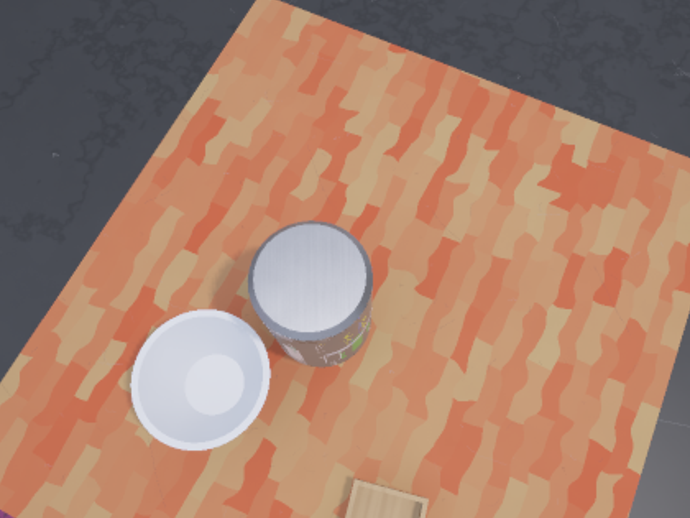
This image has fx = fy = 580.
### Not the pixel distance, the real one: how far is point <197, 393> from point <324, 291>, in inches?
5.9 inches

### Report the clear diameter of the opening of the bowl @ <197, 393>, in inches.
3.3 inches

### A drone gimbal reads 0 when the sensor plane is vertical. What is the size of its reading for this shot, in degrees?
71°

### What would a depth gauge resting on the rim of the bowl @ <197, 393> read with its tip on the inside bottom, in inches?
1.5 inches

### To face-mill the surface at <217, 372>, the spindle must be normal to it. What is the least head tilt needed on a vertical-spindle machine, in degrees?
0°

